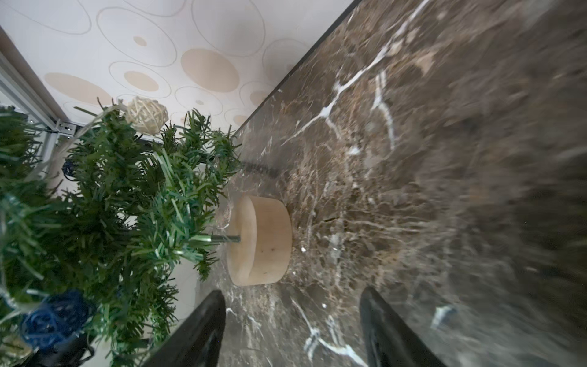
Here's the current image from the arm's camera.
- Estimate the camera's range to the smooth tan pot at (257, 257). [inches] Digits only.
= 9.2
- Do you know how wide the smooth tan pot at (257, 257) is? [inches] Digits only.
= 2.6
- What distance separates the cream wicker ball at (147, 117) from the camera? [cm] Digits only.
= 16.5
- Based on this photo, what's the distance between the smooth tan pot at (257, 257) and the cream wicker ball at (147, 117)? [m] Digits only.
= 0.165
